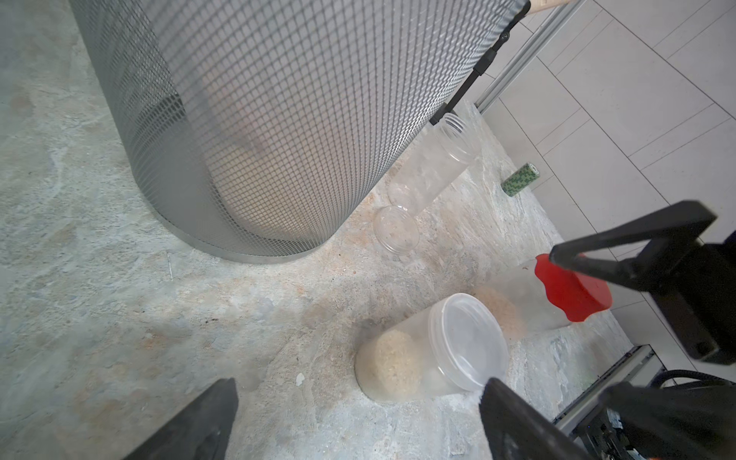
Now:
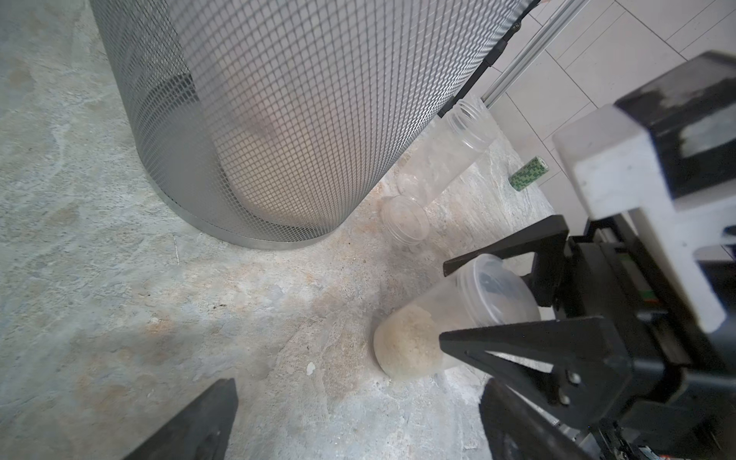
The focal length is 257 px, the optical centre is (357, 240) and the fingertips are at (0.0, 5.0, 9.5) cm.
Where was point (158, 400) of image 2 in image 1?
[151, 413]
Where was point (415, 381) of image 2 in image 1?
[402, 392]
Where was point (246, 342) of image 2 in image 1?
[237, 355]
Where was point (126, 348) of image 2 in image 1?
[121, 363]
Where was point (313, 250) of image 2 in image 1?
[304, 262]
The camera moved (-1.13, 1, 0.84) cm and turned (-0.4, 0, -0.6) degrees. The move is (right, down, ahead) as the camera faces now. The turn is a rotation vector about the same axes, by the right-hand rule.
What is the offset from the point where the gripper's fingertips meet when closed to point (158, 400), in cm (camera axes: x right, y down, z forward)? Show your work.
Match in image 1: (151, 413)
Lens distortion: small
With the camera's turn undone = (151, 413) rotated by (0.4, 0, 0.6) degrees = (150, 408)
Disparity in x = 150 - 158 = -8 px, too small to triangulate
Depth by eye ≈ 15.5 cm
Right of the camera ≈ -12.0 cm
Down from the camera ≈ 9.0 cm
Offset = (right, down, depth) - fingertips = (-12.0, 9.0, 15.5) - (0.0, 5.0, 9.5) = (-12.0, 4.0, 6.0) cm
Between the fingers? no
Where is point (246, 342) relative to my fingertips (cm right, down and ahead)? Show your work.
Match in image 1: (237, 355)
Lens distortion: small
With the camera's turn undone = (237, 355) rotated by (0.4, 0, 0.6) degrees = (236, 352)
Disparity in x = 236 - 246 = -10 px
Pixels from centre = 236 - 357 = -121 px
Depth = (focal length × move right - pixels from centre × move ahead) / disparity = (257 × (-1.13) - (-121) × 0.84) / (-10) = (-290.41 - (-101.64)) / (-10) = -188.77 / (-10) = 18.9 cm
Right of the camera ≈ -8.1 cm
Down from the camera ≈ 6.9 cm
Offset = (right, down, depth) - fingertips = (-8.1, 6.9, 18.9) - (0.0, 5.0, 9.5) = (-8.1, 1.9, 9.4) cm
Between the fingers? no
